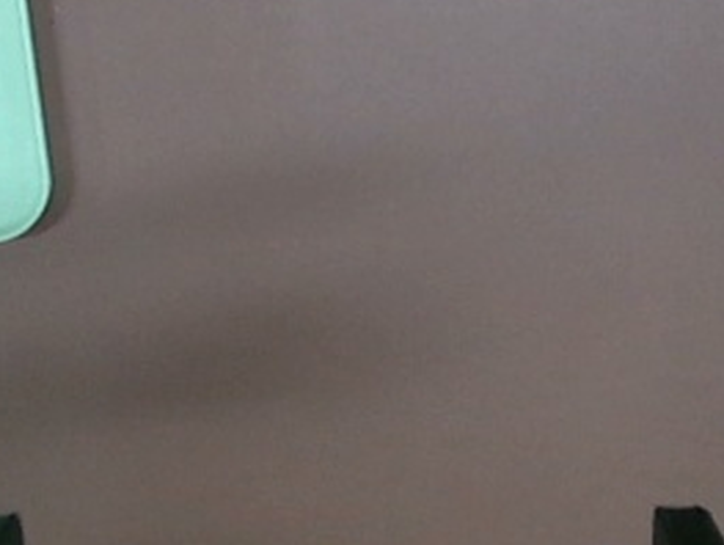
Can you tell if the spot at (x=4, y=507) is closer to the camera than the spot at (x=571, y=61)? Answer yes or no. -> No.
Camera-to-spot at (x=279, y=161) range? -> 59.3 cm.
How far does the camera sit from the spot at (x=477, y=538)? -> 63.8 cm.
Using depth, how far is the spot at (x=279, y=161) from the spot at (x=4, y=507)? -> 26.4 cm.
